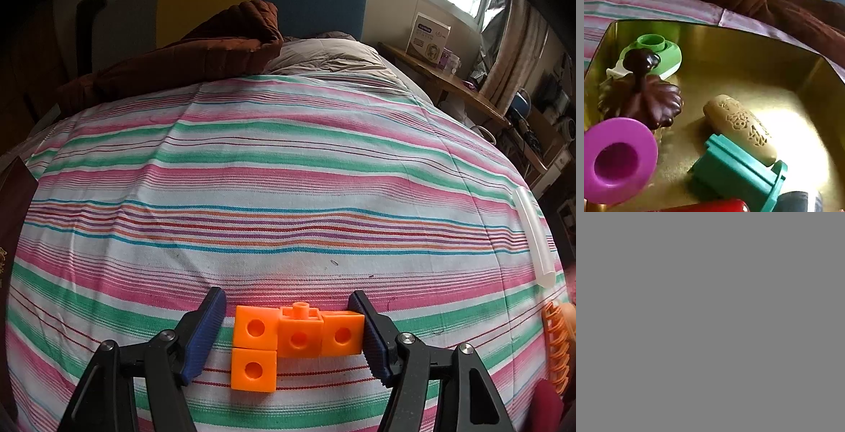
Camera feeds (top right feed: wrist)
Query: Now find how far the purple funnel-shaped cup at (x=613, y=161) is from the spot at pixel (x=586, y=47).
Result: About 7.9 in.
Query: depth of the teal ribbed block at (x=738, y=177)
Result: Roughly 5.4 in.
Query: Which one is deeper in the image, the spot at pixel (x=836, y=118) or the purple funnel-shaped cup at (x=613, y=161)?
Result: The farther one is the spot at pixel (x=836, y=118).
